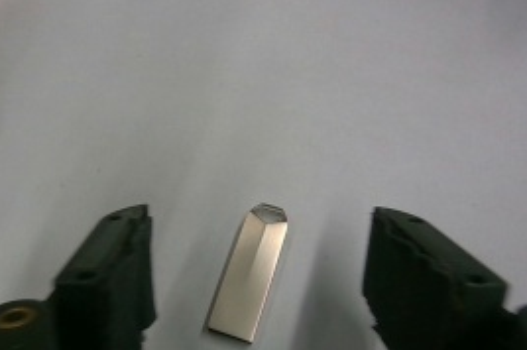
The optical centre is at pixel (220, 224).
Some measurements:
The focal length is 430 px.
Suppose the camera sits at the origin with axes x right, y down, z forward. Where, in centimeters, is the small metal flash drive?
[0.8, 1.3, 11.8]
